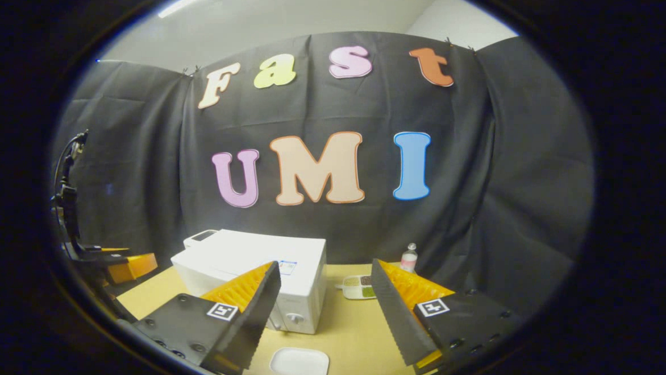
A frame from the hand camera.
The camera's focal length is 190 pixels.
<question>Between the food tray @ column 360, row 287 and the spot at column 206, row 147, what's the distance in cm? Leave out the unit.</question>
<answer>99.2</answer>
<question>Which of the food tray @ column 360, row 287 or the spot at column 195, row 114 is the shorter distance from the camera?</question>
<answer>food tray @ column 360, row 287</answer>
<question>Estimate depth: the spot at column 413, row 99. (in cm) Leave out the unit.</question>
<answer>61.0</answer>
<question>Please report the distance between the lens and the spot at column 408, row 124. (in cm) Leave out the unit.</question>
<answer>62.7</answer>
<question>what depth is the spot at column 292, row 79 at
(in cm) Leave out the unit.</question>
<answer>64.8</answer>
